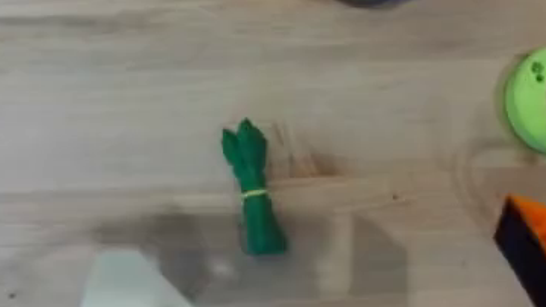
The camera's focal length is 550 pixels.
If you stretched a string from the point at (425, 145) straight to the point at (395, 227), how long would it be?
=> 7.1 cm
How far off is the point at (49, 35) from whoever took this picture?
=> 42.9 cm
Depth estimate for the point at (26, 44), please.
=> 42.6 cm
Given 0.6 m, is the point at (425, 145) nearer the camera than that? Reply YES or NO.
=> YES
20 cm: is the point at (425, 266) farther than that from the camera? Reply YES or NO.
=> YES
